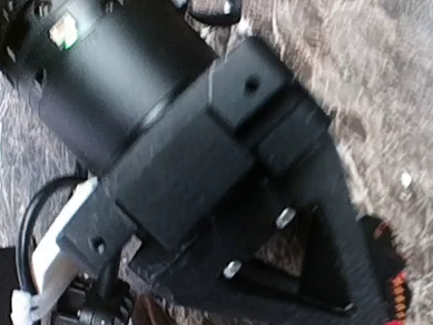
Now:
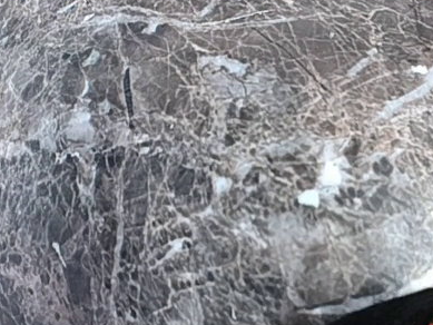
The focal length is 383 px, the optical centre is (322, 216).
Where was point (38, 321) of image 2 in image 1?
[39, 147]
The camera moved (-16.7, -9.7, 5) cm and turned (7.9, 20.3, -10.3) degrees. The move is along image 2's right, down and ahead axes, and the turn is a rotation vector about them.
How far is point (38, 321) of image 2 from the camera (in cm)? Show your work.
In image 1: (39, 147)
Lens distortion: too large to triangulate
Estimated depth ≈ 9.2 cm
